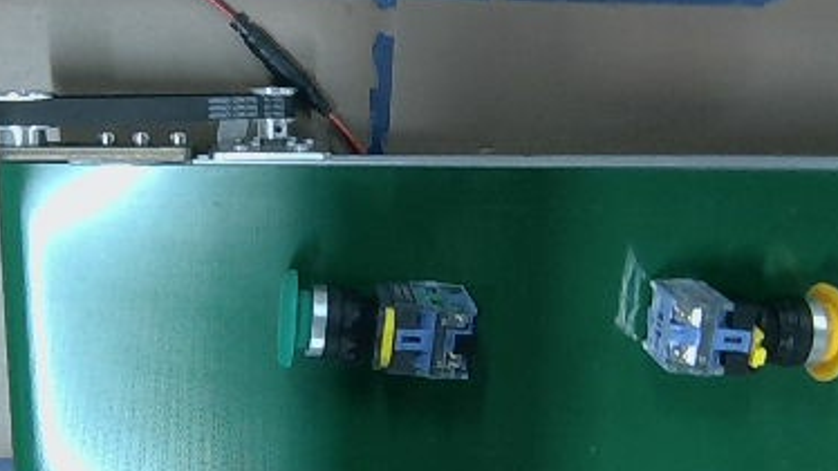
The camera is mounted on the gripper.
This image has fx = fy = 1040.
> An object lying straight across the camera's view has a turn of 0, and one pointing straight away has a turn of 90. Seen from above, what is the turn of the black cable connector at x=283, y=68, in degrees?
46 deg
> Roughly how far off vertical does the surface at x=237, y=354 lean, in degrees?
90 deg
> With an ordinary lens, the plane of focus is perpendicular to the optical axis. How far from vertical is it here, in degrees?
77 deg
